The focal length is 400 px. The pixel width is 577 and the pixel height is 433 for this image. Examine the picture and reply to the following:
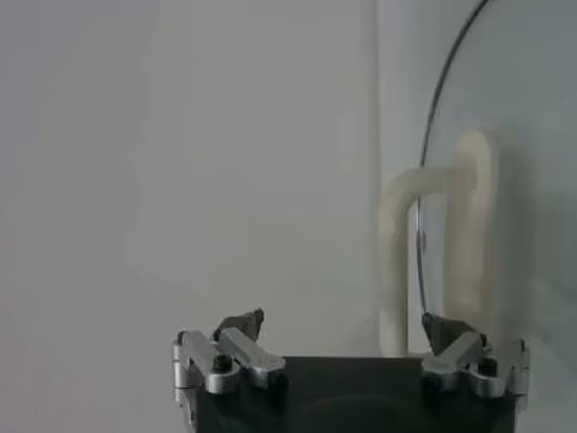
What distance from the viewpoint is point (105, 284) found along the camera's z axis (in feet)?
1.712

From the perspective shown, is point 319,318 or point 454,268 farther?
point 319,318

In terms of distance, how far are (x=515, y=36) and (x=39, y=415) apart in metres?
0.673

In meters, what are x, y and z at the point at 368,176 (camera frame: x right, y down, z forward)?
(0.097, -0.048, 0.479)

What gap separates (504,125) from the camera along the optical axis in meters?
0.188

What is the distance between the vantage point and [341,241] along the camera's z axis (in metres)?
0.497

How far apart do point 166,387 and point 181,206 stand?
0.246 m

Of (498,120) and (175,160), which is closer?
(498,120)

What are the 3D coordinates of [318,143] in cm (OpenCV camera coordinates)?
(3.7, -8.5, 47.5)

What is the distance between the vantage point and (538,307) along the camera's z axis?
164 millimetres

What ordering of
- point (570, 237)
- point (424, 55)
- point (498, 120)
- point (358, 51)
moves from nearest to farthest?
point (570, 237), point (498, 120), point (424, 55), point (358, 51)

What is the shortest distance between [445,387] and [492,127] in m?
0.133

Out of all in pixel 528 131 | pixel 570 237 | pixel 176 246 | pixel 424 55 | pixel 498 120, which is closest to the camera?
pixel 570 237

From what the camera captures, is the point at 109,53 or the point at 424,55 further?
the point at 109,53

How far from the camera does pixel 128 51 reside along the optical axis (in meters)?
0.467

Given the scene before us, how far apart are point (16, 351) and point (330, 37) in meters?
0.550

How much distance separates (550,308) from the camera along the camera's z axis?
0.156 meters

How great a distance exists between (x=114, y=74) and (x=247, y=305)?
1.021 ft

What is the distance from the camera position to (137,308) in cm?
52.6

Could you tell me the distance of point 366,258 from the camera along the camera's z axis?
0.499 m

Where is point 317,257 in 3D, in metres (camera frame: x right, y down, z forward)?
(0.037, 0.051, 0.502)

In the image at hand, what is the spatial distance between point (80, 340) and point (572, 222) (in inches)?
22.30

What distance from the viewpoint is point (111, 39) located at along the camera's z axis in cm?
46.5
